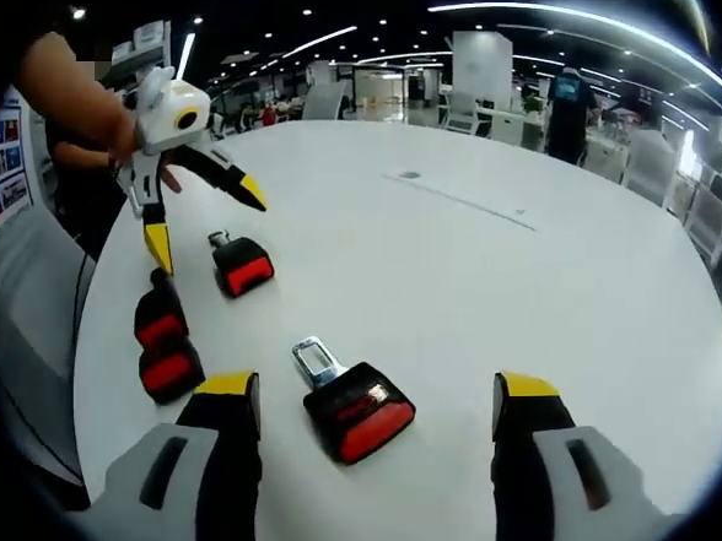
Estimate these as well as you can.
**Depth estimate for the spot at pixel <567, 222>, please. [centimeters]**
approx. 33.3 centimeters

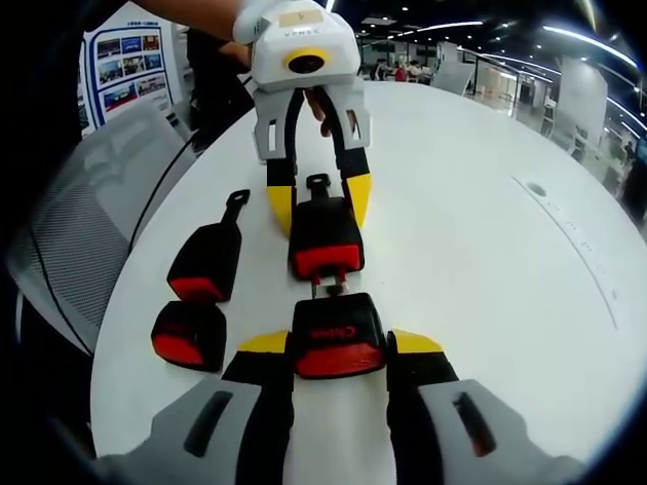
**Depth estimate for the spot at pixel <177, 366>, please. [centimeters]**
approx. 11.4 centimeters

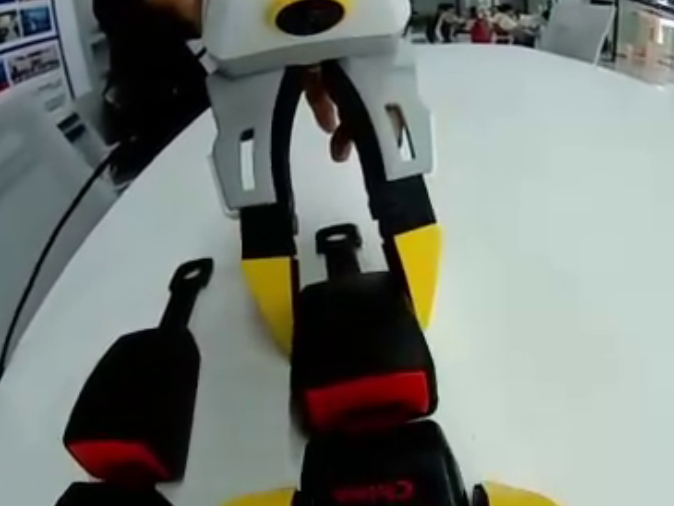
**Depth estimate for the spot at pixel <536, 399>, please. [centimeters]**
approx. 13.7 centimeters

